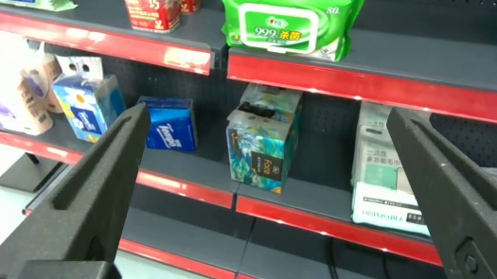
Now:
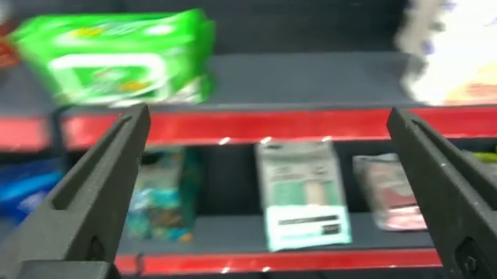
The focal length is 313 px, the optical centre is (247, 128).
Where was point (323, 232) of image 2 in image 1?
[408, 219]
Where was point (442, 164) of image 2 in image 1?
on the gripper
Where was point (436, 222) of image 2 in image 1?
on the gripper
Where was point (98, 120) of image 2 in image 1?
[254, 61]
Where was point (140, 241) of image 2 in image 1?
[239, 183]
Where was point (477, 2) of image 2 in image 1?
out of view
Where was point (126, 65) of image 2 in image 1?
[293, 17]
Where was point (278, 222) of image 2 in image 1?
[364, 198]
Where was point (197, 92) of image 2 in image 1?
[334, 51]
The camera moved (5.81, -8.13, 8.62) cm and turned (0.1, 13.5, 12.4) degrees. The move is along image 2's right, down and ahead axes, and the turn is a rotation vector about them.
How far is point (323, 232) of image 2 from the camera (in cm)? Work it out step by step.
Match in image 1: (408, 219)
Lens distortion: small
Corrected for the turn = (408, 219) rotated by (-0.1, -13.5, -12.4) degrees = (338, 185)
Disparity in y = 185 - 232 = -47 px
Pixels from centre = 185 - 128 = 57 px
Depth = (focal length * move down - pixels from centre * move ahead) / disparity = (313 * (-8.13) - 57 * 8.62) / (-47) = (-2544.69 - 491.34) / (-47) = -3036.03 / (-47) = 64.6 cm
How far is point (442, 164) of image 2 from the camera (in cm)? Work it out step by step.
Match in image 1: it moves with the camera, so can't triangulate
Depth by eye: about 9.6 cm
